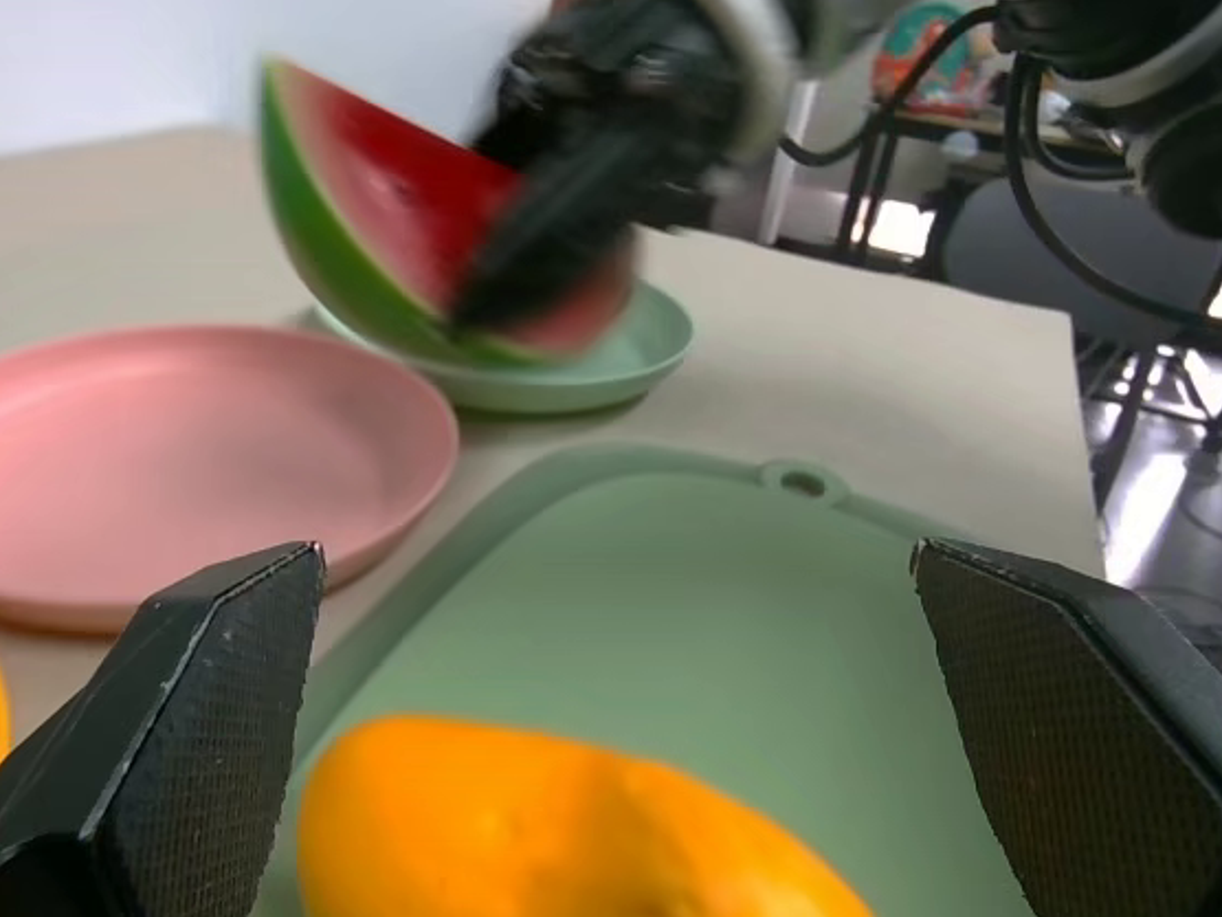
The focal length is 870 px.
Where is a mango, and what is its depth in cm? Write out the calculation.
Position in the image: (495, 874)
Edge pixels: (300, 867), (829, 867)
Apparent size = 829 − 300 = 529 px
True size ≈ 9.1 cm
Distance from the camera = focal length × true size ÷ apparent size = 870 × 9.1 ÷ 529 = 15.0 cm
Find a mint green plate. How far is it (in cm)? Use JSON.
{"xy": [647, 346], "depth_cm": 45.1}
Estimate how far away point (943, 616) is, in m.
0.097
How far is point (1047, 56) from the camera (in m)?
0.267
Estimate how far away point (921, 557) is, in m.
0.104
